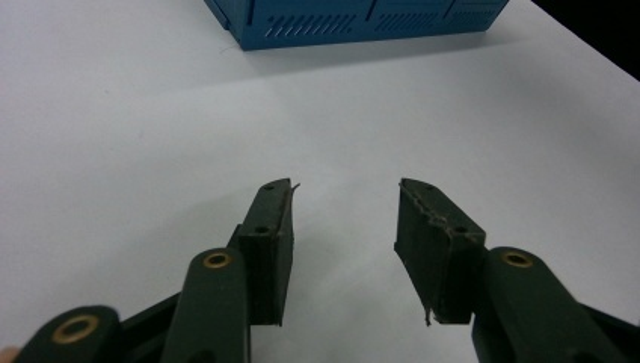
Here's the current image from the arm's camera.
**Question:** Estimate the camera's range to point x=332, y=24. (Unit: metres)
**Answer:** 0.200 metres

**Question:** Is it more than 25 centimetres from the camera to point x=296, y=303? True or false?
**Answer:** false

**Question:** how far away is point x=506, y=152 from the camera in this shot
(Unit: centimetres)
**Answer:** 20.4 centimetres

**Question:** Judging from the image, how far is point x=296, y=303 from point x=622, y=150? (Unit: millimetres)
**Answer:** 290 millimetres

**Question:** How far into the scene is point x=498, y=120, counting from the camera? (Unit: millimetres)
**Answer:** 224 millimetres

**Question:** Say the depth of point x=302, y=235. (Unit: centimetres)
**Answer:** 12.9 centimetres

